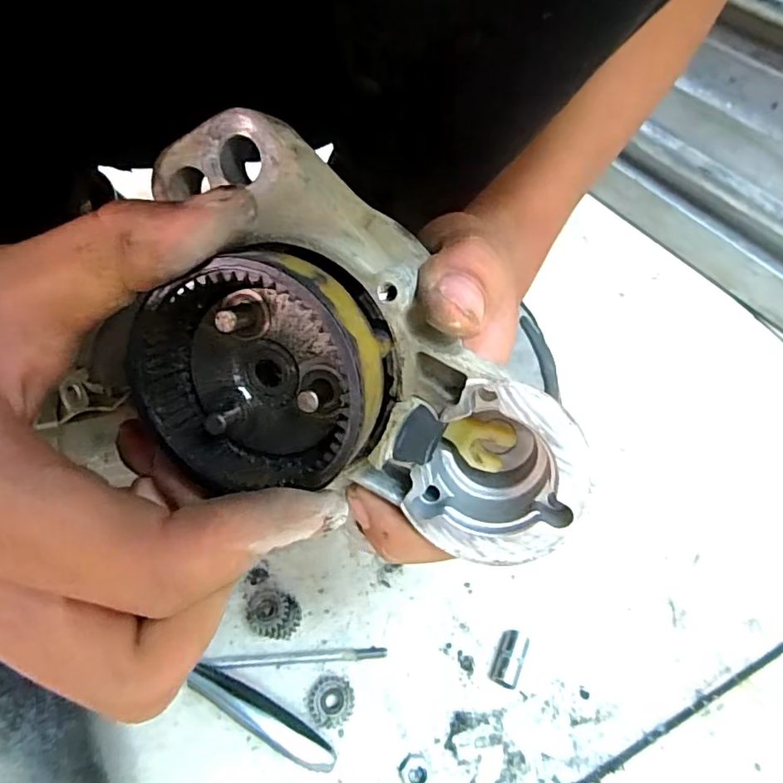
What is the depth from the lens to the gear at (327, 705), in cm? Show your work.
Edges: (329, 674), (329, 729)
Real size across the view ≈ 2.6 cm
Size in the image = 729 − 674 = 55 px
Focal length ≈ 550 px
Distance from the camera = focal length × real size / size in the image = 550 × 2.6 / 55 = 26.0 cm
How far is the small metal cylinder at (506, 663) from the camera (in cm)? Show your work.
Edges: (517, 630), (501, 686)
Real size across the view ≈ 2.9 cm
Size in the image = √((517 − 501)² + (686 − 630)²) = 58 px
Distance from the camera = focal length × real size / size in the image = 550 × 2.9 / 58 = 27.5 cm
